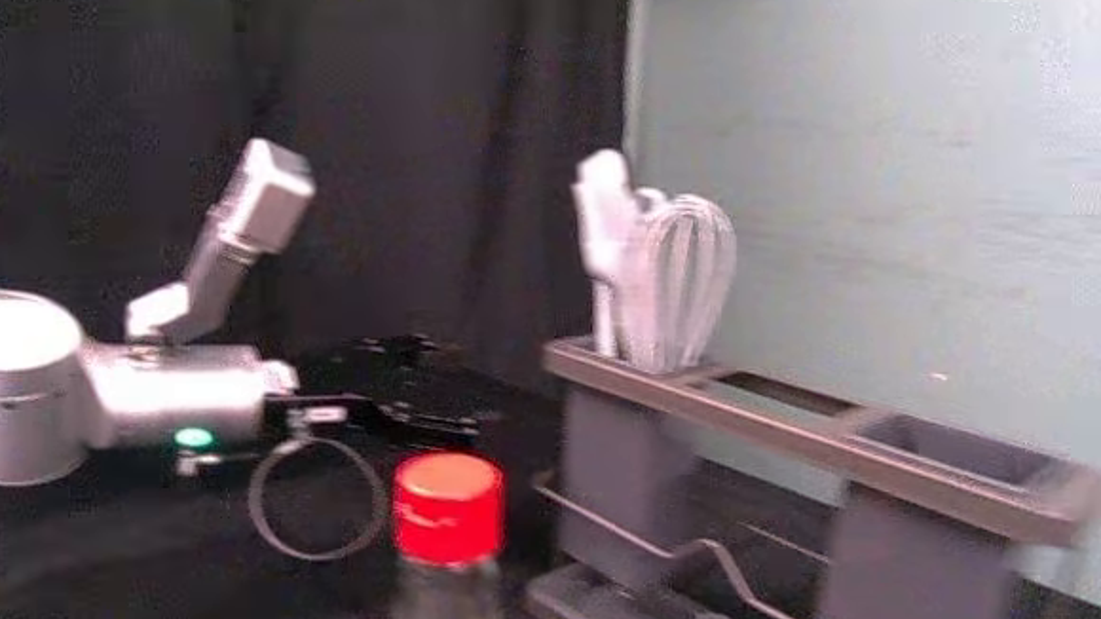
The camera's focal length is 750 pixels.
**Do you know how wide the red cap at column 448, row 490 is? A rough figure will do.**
3 cm

